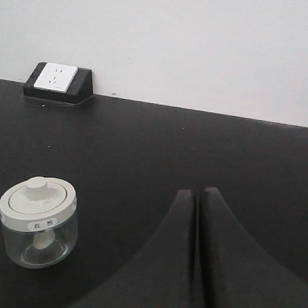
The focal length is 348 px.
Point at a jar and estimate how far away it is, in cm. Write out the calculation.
Location: (39, 221)
Edge pixels: (36, 177), (41, 268)
Span in pixels = √((41 - 36)² + (268 - 177)²) = 91 px
Real span ≈ 10.5 cm
Depth = focal length · real span / span in pixels = 348 · 10.5 / 91 = 40.2 cm
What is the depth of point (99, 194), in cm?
55.3
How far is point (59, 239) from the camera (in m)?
0.403
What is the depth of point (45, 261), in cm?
40.6
